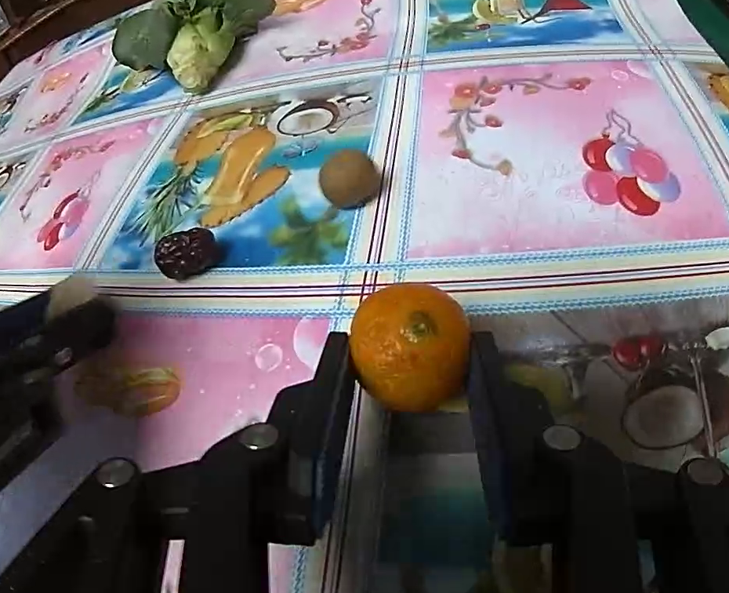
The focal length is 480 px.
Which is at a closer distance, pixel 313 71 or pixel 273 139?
pixel 273 139

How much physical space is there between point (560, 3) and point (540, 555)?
297mm

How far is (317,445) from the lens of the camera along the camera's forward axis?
0.078 m

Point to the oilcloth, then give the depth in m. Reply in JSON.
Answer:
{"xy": [569, 165], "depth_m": 0.170}

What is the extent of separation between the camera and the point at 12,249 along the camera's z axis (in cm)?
23.6

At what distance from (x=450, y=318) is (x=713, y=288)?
0.093 meters

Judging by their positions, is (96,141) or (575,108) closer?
(575,108)

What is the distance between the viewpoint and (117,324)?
17.9 centimetres

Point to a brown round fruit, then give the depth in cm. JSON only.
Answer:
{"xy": [348, 178], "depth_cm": 17.5}

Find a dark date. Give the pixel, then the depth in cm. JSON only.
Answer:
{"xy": [185, 252], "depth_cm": 17.4}

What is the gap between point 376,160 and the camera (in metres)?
0.198

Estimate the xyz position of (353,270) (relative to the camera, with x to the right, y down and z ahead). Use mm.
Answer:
(-4, -9, 166)

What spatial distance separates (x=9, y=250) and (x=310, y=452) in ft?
0.880

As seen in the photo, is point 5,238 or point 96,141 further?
point 96,141

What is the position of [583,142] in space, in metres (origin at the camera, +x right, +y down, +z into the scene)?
(0.089, -0.061, 0.175)

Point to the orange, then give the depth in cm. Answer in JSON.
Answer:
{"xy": [411, 347], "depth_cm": 10.4}

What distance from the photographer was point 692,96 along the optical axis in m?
0.175

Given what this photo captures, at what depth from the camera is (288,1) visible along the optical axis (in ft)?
1.016

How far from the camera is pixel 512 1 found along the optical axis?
0.255 metres

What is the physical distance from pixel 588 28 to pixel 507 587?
27.6 cm

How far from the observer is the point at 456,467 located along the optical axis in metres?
0.121
